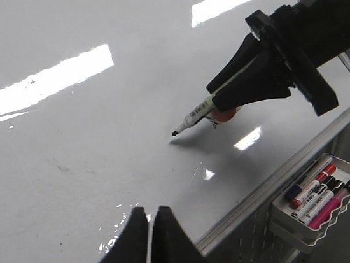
In the photo, the rail at 276,176 is found to the right of the gripper.
Counting only the direction the gripper points, the marker at 198,115 is ahead of the jaw tips by 23.5 cm.
Relative to the jaws, the side-to-side position of the marker at 198,115 is 5.6 cm to the right.
